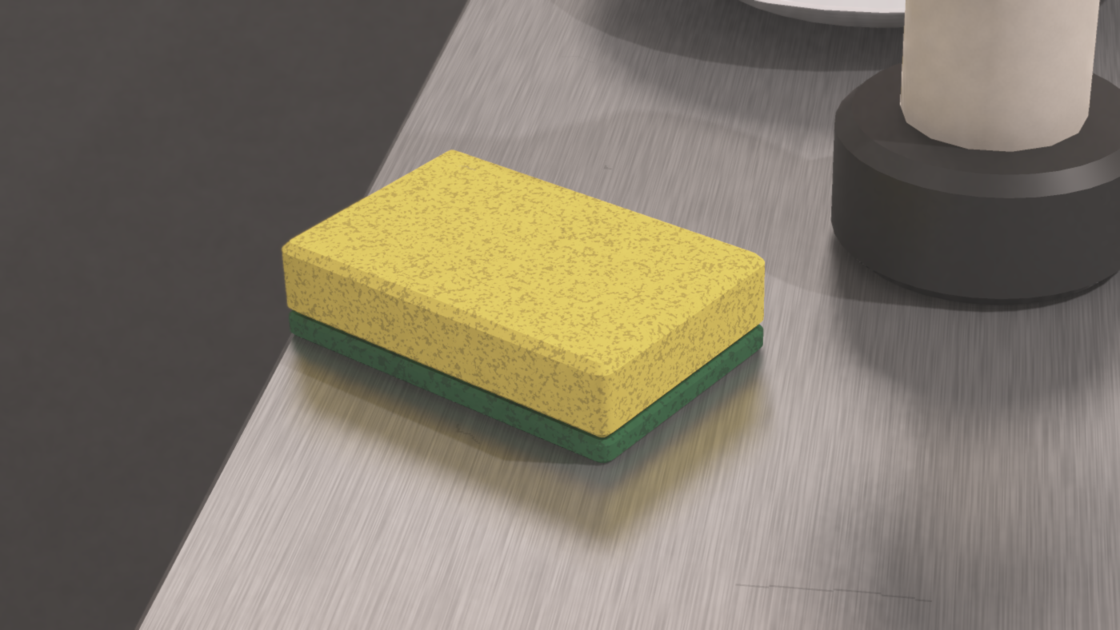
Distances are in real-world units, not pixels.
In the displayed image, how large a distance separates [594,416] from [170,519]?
1.329 meters

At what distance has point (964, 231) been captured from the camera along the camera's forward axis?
1.774ft

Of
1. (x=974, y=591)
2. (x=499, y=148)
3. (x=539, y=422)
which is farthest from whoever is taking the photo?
(x=499, y=148)

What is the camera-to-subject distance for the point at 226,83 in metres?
2.462

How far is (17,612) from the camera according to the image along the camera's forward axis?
1.684 meters

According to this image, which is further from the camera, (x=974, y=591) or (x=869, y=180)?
(x=869, y=180)

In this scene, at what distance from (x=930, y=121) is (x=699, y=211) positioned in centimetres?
7.3

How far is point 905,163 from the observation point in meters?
0.544

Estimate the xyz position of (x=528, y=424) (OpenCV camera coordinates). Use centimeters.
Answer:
(-0.7, 2.4, 50.9)

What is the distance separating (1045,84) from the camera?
53.9cm

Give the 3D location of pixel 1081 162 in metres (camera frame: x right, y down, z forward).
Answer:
(0.122, -0.036, 0.540)

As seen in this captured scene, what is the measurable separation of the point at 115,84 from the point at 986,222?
6.645 feet

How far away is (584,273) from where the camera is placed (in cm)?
52.2

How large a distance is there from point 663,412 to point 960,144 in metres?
0.102

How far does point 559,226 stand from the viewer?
0.541 m

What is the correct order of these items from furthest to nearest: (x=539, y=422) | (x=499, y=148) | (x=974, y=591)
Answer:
1. (x=499, y=148)
2. (x=539, y=422)
3. (x=974, y=591)

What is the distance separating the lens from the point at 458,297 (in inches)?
20.24

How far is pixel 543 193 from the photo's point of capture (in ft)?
1.823

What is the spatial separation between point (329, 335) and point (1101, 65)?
0.844 ft

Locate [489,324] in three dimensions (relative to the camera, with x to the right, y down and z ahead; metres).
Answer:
(-0.015, 0.002, 0.505)

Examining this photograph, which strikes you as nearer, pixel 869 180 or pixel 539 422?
pixel 539 422

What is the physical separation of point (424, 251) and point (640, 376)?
66mm
